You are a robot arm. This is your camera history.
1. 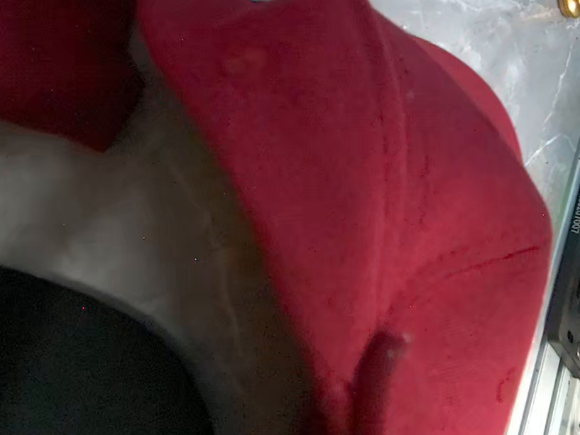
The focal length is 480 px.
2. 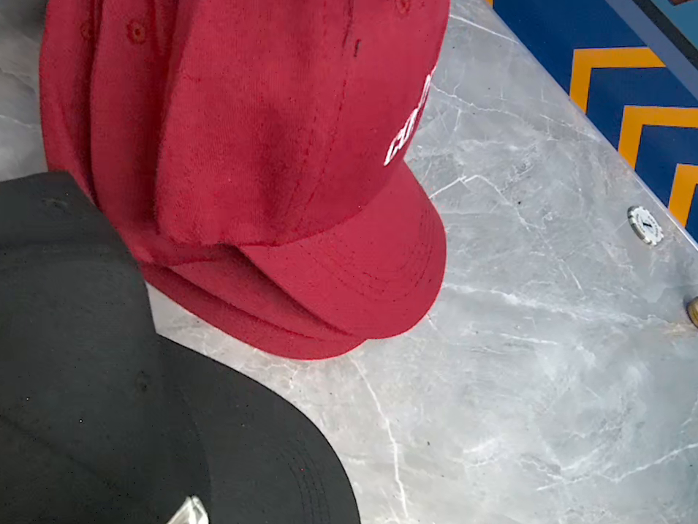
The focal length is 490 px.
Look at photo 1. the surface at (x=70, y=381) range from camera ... 14.3 centimeters.
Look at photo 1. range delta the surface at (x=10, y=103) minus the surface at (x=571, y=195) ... -20.3 centimeters.
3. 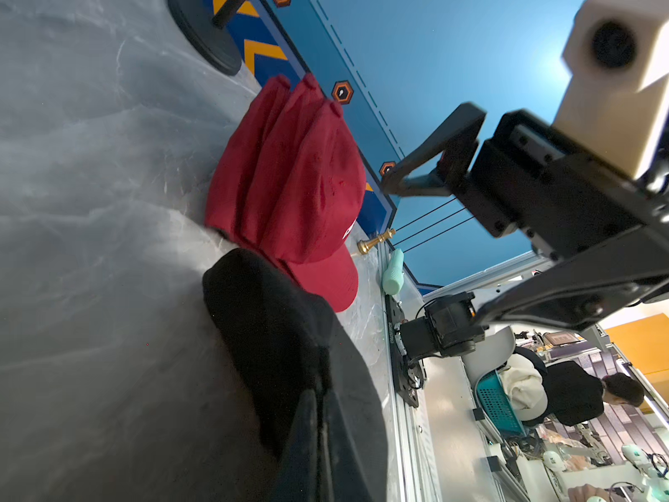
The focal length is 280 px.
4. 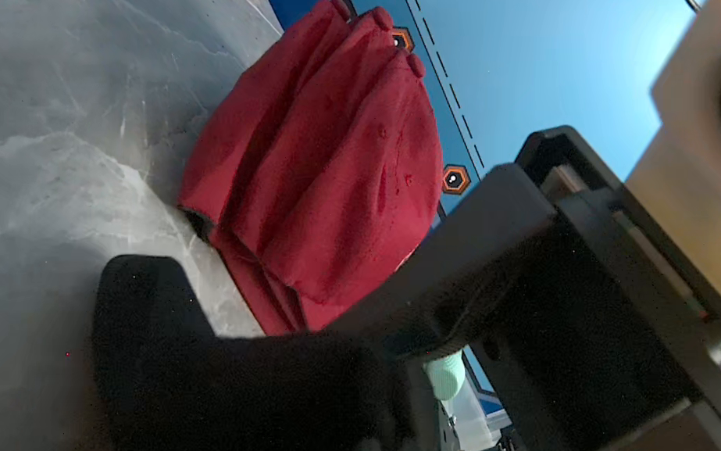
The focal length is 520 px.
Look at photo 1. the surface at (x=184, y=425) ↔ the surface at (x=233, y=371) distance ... 2.4 centimeters.
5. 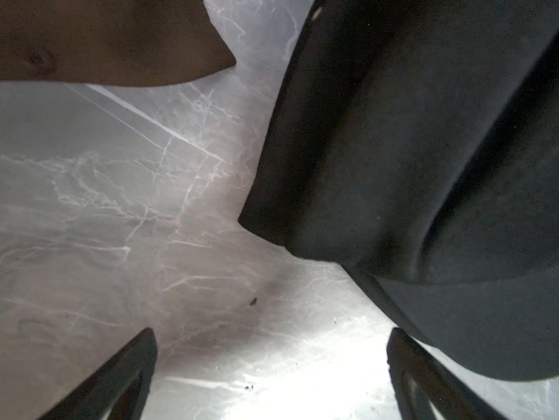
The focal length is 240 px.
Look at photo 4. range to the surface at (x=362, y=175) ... 29.1 centimeters.
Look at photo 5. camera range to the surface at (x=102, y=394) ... 6.5 centimeters.
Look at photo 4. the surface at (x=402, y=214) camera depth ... 31.8 centimeters.
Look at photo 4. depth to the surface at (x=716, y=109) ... 8.6 centimeters.
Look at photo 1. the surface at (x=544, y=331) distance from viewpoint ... 31.4 centimeters.
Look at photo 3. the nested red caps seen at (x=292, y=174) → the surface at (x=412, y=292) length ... 66.9 centimeters.
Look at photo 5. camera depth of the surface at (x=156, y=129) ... 13.9 centimeters.
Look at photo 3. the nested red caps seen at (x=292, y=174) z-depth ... 24.8 centimeters.
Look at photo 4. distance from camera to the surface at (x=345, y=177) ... 28.6 centimeters.
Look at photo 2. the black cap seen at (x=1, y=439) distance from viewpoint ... 10.8 centimeters.
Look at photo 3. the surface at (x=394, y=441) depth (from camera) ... 38.4 centimeters.
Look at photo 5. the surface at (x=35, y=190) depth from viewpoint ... 12.2 centimeters.
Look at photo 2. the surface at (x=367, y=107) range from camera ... 18.2 centimeters.
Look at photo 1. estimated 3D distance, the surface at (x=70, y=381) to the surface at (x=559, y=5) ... 40.1 centimeters.
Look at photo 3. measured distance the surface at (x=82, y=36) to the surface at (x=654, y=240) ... 40.0 centimeters.
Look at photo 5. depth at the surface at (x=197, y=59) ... 12.9 centimeters.
